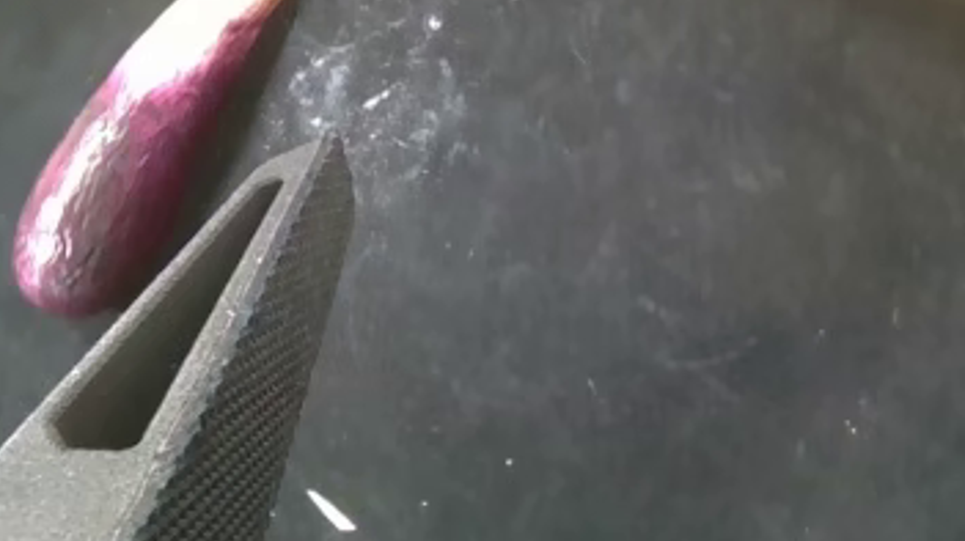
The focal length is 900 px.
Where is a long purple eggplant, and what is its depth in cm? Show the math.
Location: (103, 204)
Edges: (102, 82), (208, 133)
Size in pixels = √((208 − 102)² + (133 − 82)²) = 118 px
Real size ≈ 4.2 cm
Depth = focal length × real size ÷ size in pixels = 900 × 4.2 ÷ 118 = 32.0 cm
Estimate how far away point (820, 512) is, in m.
0.26
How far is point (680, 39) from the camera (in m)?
0.30
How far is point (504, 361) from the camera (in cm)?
30.2
